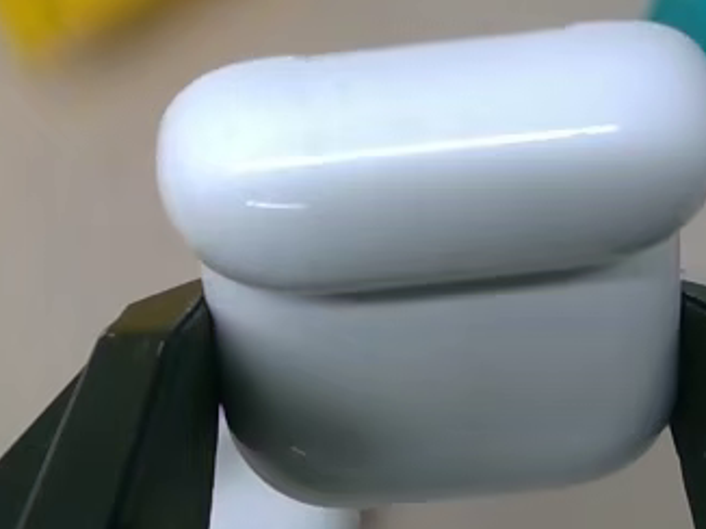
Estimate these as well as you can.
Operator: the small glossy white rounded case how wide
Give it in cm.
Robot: The small glossy white rounded case: about 4.7 centimeters.
